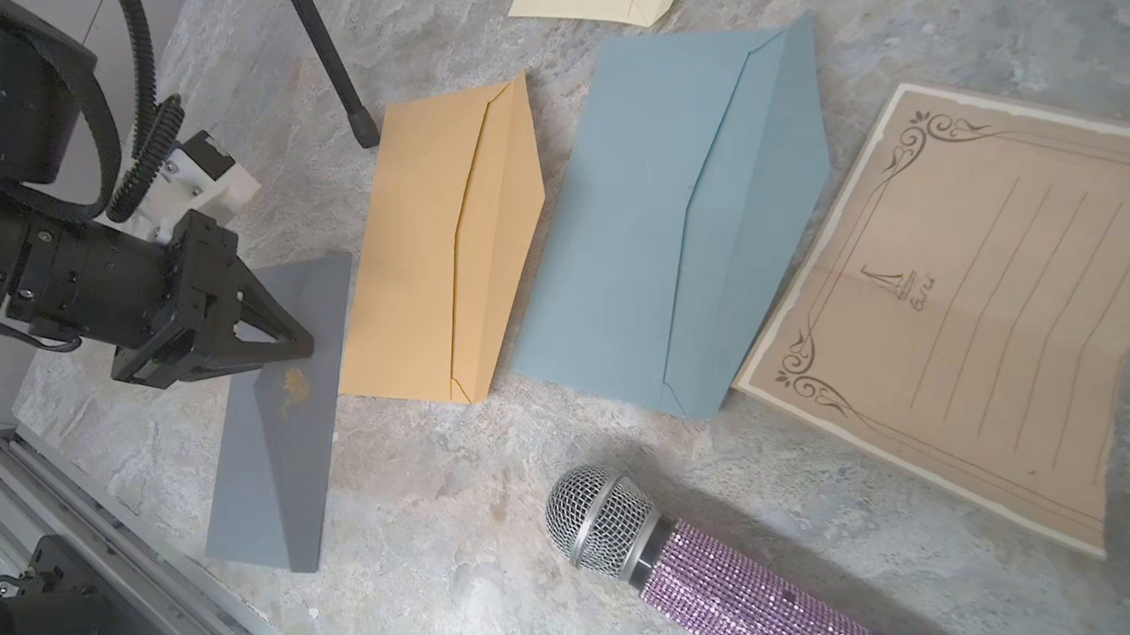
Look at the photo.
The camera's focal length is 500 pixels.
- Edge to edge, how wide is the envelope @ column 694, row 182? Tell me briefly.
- For the envelope @ column 694, row 182, the width is 14.3 cm.
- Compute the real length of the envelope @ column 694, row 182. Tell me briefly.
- Taking its longest dimension, the envelope @ column 694, row 182 measures about 22.1 cm.
